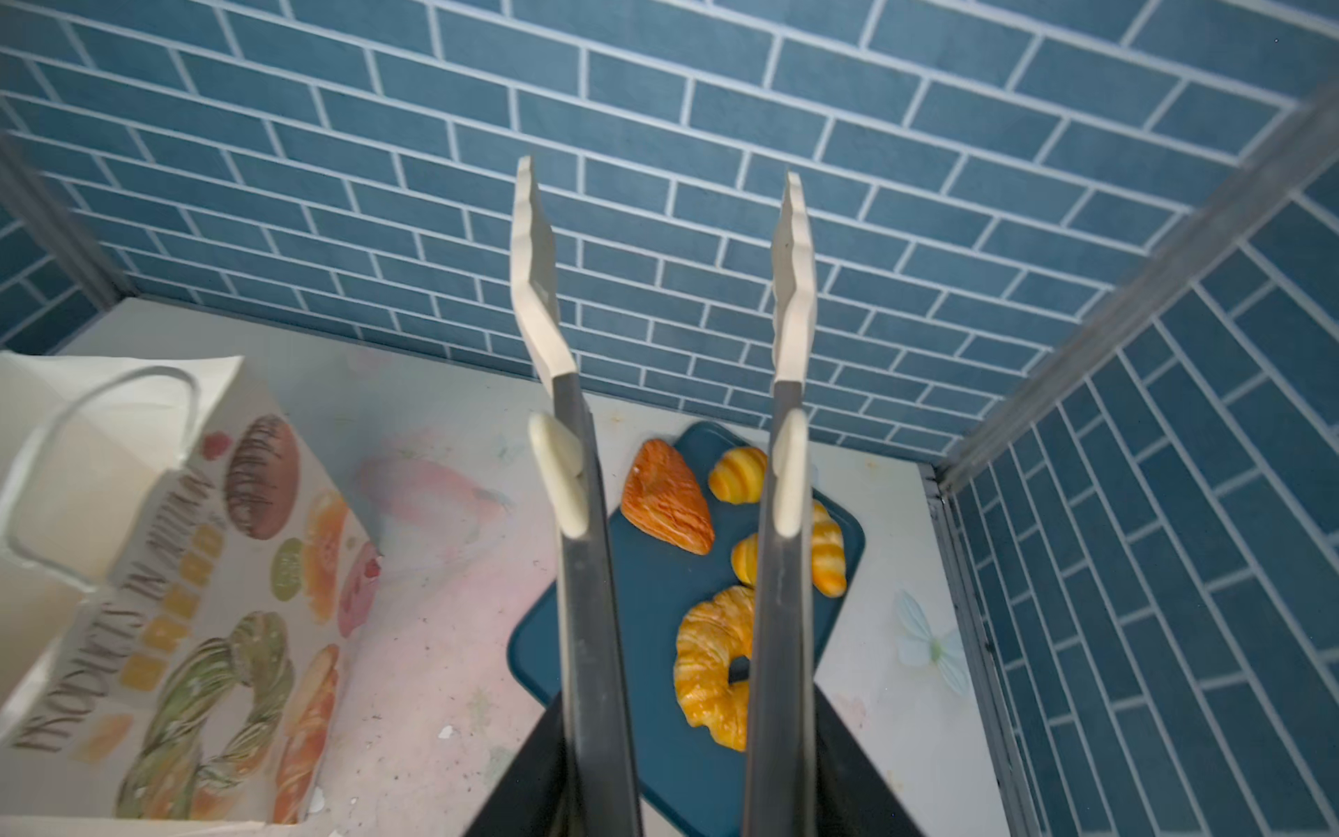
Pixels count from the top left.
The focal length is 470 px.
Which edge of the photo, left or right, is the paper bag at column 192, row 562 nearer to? Left
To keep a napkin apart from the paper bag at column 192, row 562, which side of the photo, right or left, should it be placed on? Right
